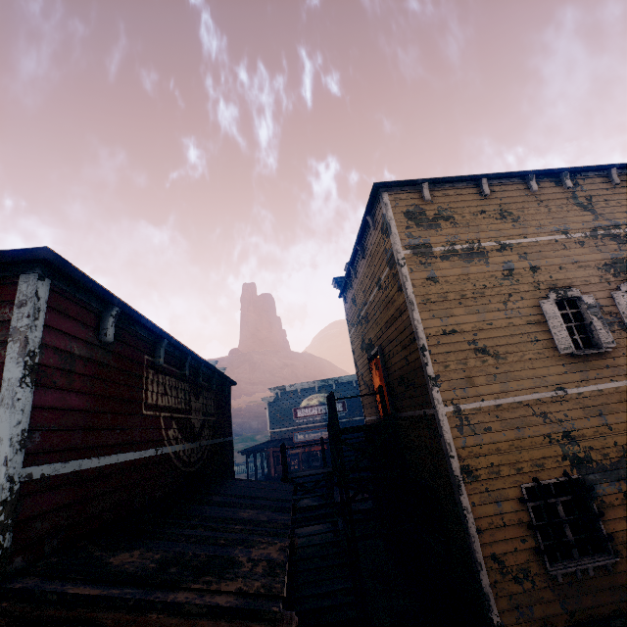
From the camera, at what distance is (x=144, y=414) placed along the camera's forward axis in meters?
5.33

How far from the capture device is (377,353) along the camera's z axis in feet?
37.0

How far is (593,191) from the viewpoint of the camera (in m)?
9.29

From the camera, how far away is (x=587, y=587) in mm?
5961

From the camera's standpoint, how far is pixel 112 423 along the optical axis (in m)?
4.38

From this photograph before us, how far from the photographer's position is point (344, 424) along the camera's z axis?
2859 centimetres

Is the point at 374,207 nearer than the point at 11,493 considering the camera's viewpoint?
No

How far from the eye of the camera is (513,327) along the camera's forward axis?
25.3 feet

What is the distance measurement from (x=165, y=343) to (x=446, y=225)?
7.62 m

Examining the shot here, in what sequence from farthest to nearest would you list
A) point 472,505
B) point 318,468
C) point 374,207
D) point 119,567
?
point 318,468, point 374,207, point 472,505, point 119,567

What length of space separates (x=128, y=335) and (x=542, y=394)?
28.3 ft

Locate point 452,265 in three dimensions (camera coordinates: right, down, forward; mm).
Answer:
(3631, -1270, 8211)

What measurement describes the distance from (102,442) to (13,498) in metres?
1.39

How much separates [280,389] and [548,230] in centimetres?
2539

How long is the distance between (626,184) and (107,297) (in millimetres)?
13750

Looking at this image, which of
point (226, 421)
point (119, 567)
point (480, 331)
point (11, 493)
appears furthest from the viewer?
point (226, 421)

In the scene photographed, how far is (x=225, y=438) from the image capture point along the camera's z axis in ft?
36.0

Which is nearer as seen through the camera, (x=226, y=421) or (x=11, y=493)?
(x=11, y=493)

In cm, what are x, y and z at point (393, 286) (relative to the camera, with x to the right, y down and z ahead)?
(225, -76, 882)

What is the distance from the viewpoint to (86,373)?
3.95 meters

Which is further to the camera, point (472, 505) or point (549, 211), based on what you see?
point (549, 211)

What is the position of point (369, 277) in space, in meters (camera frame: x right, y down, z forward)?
(1.98, -1.26, 11.02)

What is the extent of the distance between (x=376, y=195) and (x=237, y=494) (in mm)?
8358
